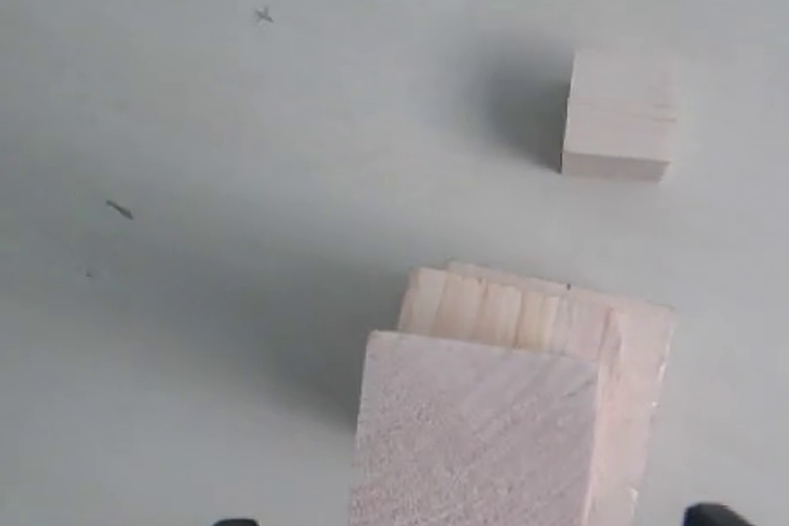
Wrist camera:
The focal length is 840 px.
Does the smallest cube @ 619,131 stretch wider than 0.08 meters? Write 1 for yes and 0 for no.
0
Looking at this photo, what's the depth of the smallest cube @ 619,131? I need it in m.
0.32
